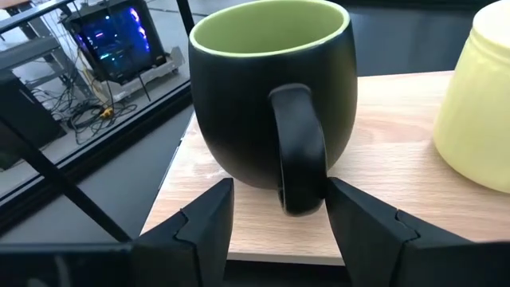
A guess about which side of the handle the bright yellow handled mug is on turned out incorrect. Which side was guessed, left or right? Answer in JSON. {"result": "left"}
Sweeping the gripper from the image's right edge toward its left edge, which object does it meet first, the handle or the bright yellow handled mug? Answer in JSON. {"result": "the bright yellow handled mug"}
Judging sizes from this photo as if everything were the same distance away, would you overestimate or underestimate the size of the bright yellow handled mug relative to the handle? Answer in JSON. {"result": "underestimate"}
